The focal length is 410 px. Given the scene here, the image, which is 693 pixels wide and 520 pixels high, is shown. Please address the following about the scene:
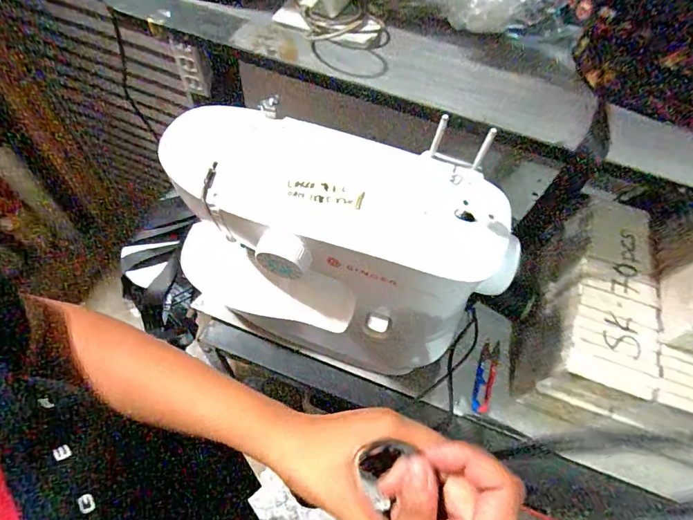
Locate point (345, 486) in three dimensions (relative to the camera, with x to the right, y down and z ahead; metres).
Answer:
(-0.001, 0.140, 0.256)

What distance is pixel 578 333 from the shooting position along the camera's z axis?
0.45 metres

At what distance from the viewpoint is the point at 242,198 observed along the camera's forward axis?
36.1 centimetres

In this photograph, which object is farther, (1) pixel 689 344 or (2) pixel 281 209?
(1) pixel 689 344

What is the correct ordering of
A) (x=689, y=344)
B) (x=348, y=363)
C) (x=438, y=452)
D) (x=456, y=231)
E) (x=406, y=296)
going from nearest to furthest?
(x=438, y=452)
(x=456, y=231)
(x=406, y=296)
(x=689, y=344)
(x=348, y=363)

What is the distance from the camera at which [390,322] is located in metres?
0.44

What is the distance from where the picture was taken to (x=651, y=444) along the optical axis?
18.84 inches

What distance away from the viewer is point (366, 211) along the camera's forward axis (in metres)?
0.35

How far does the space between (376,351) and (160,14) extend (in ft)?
1.42

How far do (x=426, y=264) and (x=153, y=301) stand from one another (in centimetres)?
43.0

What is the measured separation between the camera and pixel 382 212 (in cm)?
35.1

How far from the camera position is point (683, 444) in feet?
1.51

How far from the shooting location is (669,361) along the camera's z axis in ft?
1.41

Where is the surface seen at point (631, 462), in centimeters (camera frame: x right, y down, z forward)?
(34.8, 24.7, 50.6)

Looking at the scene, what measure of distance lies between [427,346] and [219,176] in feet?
0.90

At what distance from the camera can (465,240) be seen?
343mm

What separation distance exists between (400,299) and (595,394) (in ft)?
0.88

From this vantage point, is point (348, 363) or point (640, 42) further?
point (348, 363)

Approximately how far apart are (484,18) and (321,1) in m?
0.16

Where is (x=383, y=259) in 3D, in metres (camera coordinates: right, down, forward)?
(0.030, 0.000, 0.336)

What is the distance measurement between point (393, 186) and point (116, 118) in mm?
494

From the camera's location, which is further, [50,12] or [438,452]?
[50,12]

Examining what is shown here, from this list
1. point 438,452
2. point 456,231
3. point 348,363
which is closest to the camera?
point 438,452
